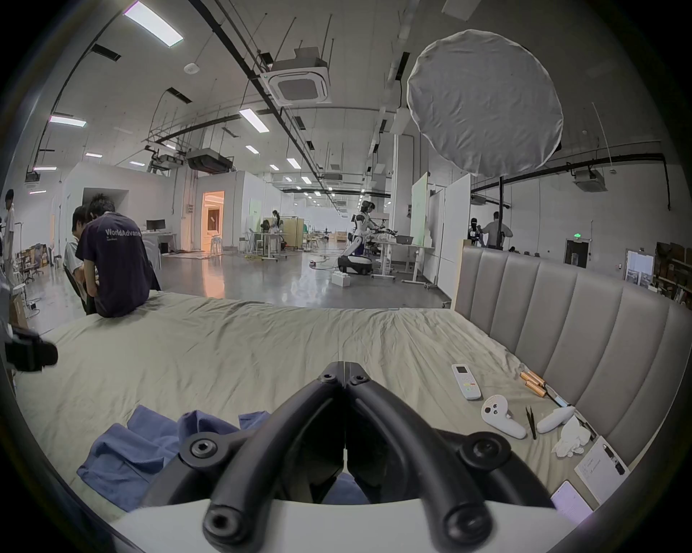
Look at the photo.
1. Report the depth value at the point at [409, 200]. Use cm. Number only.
542
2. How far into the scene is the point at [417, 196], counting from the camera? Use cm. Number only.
404
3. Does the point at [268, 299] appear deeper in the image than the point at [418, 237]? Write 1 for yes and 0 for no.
0
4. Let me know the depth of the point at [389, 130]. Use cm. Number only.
539
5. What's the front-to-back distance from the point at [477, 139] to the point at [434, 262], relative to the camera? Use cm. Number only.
280
